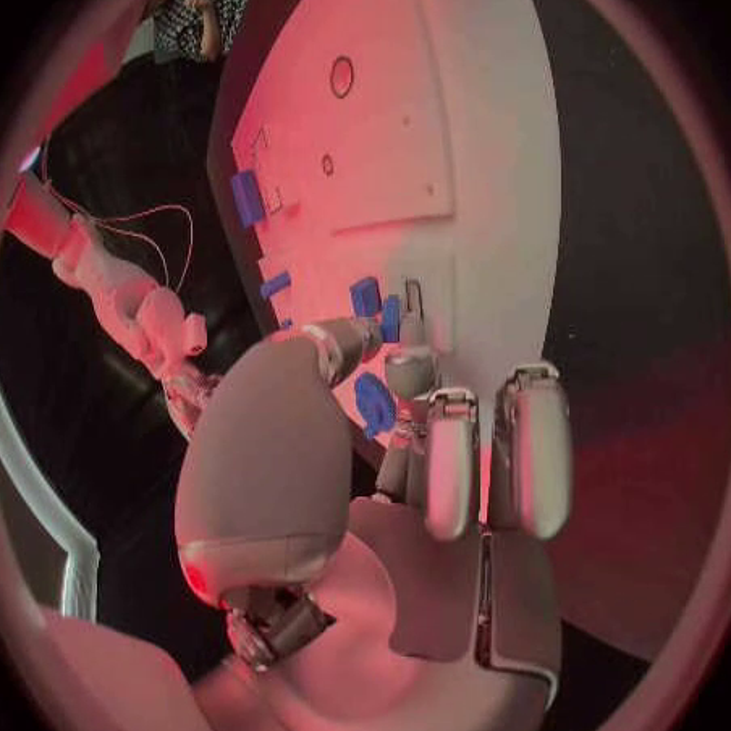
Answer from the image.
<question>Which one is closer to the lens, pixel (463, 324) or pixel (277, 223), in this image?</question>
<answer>pixel (463, 324)</answer>
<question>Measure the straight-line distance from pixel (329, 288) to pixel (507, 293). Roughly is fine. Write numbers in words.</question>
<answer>six inches</answer>
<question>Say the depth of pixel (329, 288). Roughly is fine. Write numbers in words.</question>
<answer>eight inches</answer>
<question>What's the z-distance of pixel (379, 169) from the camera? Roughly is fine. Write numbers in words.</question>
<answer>four inches</answer>
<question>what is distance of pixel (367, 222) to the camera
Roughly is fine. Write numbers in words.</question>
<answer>five inches</answer>
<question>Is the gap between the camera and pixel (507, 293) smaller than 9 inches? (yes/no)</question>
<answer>yes</answer>
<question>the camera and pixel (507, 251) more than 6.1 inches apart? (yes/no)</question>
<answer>no</answer>
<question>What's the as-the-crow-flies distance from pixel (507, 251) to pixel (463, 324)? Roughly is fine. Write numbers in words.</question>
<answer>two inches</answer>
